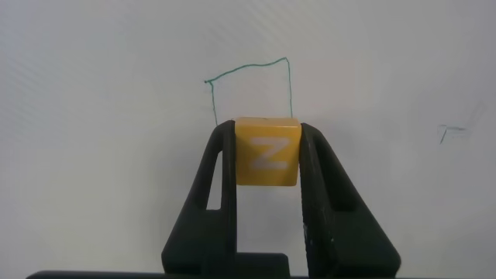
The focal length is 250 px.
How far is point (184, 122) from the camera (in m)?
0.15
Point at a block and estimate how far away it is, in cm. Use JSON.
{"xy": [267, 136], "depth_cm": 11.3}
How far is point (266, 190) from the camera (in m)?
0.18
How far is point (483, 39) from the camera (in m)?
0.15
